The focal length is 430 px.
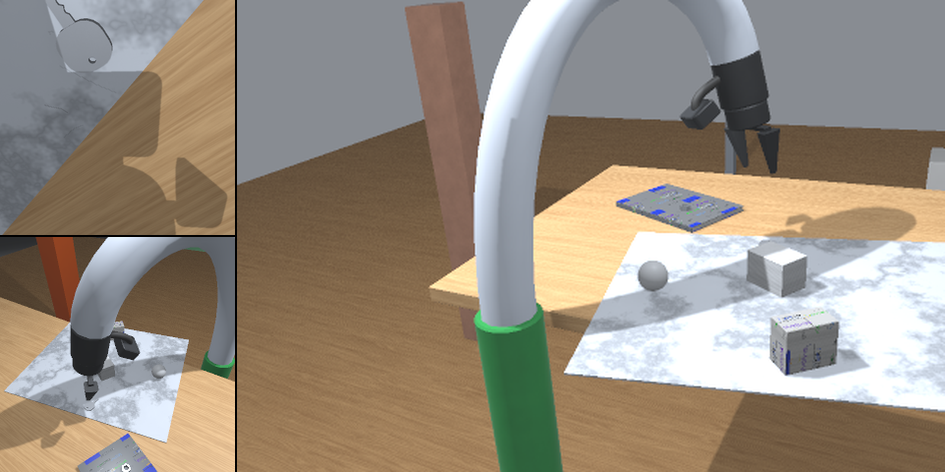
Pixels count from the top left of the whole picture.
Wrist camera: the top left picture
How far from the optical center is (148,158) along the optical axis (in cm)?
26.1

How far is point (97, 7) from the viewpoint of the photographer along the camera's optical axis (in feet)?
0.688

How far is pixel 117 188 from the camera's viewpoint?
277 millimetres

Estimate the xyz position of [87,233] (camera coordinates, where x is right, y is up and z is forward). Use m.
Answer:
(-0.021, -0.083, 0.303)

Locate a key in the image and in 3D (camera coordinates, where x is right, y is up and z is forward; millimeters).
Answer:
(79, 39), at (-19, 40, 216)

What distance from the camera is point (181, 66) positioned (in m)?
0.226

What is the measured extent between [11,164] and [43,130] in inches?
1.46

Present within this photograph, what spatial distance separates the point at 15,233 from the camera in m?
0.310

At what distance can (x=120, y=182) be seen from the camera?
0.274 m

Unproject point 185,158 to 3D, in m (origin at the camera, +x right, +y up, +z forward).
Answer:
(0.041, -0.024, 0.258)

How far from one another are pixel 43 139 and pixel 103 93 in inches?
1.97

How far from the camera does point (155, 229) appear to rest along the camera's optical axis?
0.963 ft

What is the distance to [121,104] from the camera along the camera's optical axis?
0.793 ft
